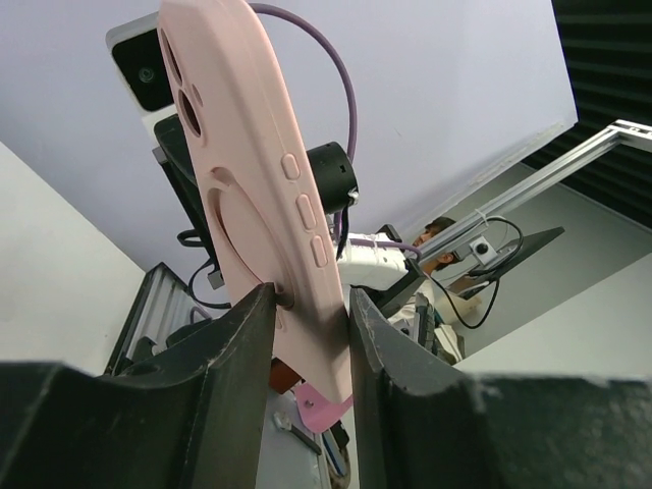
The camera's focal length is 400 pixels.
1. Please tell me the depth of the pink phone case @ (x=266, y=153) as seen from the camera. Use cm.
Roughly 11.5 cm.
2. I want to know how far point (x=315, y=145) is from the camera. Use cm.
I'd say 77.1 cm.
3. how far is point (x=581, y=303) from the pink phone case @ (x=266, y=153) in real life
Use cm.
Best guess: 289.3 cm.
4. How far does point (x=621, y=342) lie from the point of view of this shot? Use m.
I'd estimate 2.200 m.
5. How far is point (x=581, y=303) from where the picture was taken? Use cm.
I'd say 248.0 cm.
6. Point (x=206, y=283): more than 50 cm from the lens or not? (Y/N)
Y
